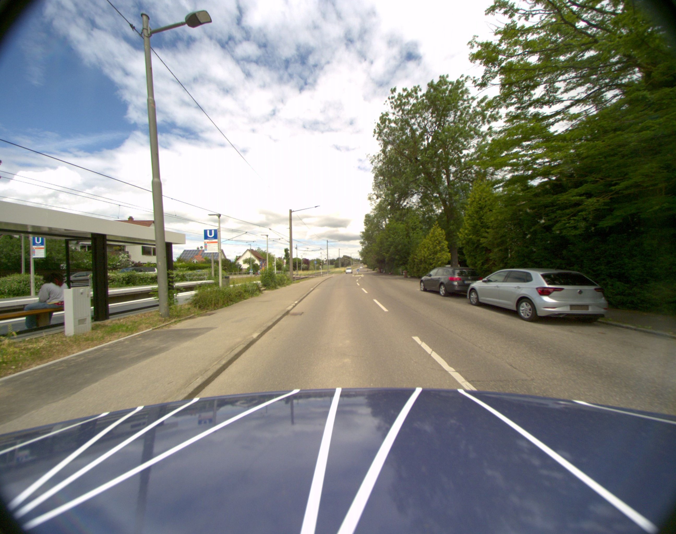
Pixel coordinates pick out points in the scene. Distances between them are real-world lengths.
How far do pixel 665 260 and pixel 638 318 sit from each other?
1.73 metres

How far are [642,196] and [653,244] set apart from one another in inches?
56.4

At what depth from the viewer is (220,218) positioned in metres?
12.3

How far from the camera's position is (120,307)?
9195 millimetres

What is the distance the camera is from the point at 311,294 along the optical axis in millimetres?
15123

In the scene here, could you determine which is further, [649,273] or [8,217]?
[649,273]

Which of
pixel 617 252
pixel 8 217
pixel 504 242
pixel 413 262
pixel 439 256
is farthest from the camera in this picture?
pixel 413 262

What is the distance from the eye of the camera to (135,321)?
7058mm

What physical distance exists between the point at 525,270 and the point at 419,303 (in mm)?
5402

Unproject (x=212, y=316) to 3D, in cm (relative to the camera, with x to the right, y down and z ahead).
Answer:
(-452, 169, 847)

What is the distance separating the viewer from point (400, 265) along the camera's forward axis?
4040cm

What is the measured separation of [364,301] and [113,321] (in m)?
8.88

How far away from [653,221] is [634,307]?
2576 millimetres

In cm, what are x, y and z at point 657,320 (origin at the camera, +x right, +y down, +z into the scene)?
(860, 138, 642)

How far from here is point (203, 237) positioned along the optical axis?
39.8 feet

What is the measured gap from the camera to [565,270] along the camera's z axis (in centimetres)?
894

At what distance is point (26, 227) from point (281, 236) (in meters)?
24.6

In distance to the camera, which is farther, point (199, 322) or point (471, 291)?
point (471, 291)

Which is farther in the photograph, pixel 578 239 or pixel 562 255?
pixel 562 255

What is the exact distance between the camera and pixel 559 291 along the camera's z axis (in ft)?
19.3

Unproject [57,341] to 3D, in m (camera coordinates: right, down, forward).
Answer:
(-6.22, 1.59, 5.24)

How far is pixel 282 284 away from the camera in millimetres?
20143

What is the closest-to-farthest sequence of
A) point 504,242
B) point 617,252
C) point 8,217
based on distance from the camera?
1. point 8,217
2. point 617,252
3. point 504,242
